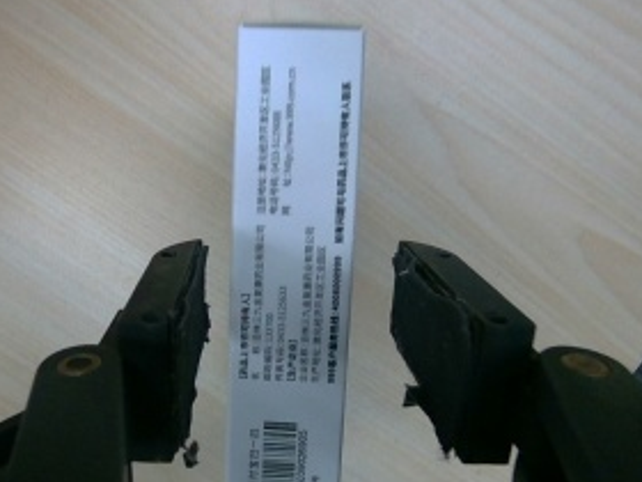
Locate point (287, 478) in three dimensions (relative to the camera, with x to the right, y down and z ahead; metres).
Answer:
(-0.008, 0.054, 0.112)

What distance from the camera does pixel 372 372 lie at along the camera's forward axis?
0.22 m

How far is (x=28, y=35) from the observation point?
18.7 cm

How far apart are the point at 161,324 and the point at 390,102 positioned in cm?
16.2

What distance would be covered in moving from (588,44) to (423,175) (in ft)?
0.27

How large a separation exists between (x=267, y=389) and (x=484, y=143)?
5.79 inches

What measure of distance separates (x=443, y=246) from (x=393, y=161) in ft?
0.14

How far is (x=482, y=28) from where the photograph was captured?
209mm

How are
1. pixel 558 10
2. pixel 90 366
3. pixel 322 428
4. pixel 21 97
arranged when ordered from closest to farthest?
1. pixel 90 366
2. pixel 322 428
3. pixel 21 97
4. pixel 558 10

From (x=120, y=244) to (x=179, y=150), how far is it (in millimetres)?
47

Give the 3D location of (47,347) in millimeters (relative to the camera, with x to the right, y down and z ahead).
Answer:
(-118, 46, 200)

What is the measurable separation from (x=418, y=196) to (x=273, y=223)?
124mm

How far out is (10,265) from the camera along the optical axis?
195 millimetres

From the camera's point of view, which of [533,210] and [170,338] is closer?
[170,338]

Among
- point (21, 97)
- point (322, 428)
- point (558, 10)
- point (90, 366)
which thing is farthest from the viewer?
point (558, 10)

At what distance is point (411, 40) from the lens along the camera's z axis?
0.676ft

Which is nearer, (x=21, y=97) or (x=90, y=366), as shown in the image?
(x=90, y=366)

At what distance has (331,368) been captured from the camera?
9.6 cm

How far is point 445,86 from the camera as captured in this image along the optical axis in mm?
209

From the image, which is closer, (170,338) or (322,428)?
(170,338)

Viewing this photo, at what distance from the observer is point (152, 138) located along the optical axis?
19.7 centimetres

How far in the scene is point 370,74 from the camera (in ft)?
0.67

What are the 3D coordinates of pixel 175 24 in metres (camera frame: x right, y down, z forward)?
(-0.058, -0.087, 0.194)
